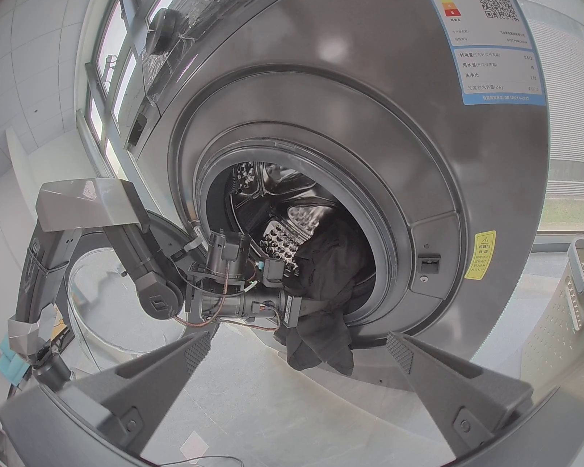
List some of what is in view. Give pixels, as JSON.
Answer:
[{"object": "hanging garment", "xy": [322, 273]}]

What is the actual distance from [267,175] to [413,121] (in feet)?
1.649

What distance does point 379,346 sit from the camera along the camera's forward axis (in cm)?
26.7

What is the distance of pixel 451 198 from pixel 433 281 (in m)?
0.093

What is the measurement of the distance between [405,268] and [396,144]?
0.400ft

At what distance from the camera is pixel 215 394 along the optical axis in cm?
50.5

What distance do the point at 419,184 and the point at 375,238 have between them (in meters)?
0.065

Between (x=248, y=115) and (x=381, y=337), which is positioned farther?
(x=381, y=337)

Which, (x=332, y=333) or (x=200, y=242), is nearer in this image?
(x=332, y=333)

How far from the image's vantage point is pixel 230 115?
16.8 centimetres

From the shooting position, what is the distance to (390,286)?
193mm

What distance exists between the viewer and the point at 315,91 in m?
0.119

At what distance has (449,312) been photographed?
0.162m

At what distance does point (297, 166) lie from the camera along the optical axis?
0.166 m

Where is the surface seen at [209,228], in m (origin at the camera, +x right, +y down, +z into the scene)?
(-0.145, -0.009, 0.314)

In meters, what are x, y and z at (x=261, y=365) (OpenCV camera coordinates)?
(-0.108, 0.463, 0.573)

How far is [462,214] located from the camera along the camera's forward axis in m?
0.113

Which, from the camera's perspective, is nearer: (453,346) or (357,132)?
(357,132)
